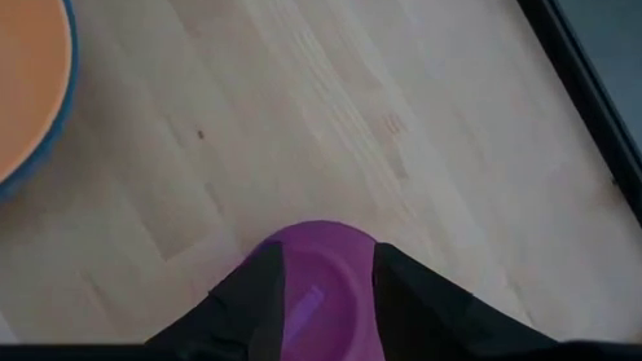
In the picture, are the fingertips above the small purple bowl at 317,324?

yes

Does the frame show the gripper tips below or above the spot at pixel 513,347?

above

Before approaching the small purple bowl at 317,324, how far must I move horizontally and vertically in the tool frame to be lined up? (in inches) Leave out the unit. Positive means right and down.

0.5, 5.0

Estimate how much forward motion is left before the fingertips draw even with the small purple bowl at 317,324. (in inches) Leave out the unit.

5.4

